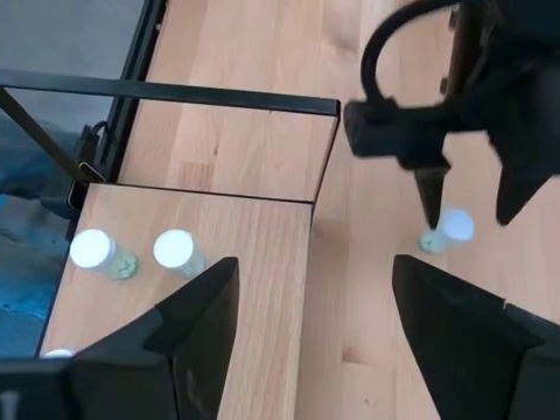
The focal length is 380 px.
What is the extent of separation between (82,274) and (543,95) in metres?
0.333

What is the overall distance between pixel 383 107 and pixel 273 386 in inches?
8.40

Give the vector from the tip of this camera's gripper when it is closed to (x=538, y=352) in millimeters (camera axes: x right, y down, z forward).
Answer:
(29, 4, -51)

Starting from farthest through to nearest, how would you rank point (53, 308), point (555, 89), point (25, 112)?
point (53, 308) → point (25, 112) → point (555, 89)

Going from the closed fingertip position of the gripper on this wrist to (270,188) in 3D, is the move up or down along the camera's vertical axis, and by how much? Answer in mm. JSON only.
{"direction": "up", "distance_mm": 40}

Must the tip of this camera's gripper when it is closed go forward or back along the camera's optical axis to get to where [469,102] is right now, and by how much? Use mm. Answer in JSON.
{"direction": "forward", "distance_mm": 108}

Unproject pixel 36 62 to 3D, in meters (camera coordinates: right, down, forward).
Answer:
(-0.926, -0.562, 1.431)

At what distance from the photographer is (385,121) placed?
0.718 ft

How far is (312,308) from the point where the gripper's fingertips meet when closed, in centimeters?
24.8

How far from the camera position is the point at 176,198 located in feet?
1.087

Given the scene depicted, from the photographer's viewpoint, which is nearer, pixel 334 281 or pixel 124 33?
pixel 334 281

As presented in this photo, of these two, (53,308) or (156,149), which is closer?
(53,308)

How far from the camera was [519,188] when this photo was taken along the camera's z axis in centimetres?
26.0

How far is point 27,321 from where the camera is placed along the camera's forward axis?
3.466 feet

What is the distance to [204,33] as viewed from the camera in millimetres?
448

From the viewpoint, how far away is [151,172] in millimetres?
390

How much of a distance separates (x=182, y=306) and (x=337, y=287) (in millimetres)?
292

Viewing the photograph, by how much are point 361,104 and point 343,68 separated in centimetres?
21.9

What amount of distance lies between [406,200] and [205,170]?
206 mm

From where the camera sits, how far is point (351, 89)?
1.382 ft

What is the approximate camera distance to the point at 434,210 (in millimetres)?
272

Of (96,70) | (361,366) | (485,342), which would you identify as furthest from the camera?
(96,70)

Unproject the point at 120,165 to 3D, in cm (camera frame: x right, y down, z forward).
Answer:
(-16.6, -4.7, 39.6)

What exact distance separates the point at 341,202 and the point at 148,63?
0.908 feet

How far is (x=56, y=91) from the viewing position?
206 mm

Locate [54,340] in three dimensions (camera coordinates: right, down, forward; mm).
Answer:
(-175, 101, 292)

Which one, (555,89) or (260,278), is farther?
(260,278)
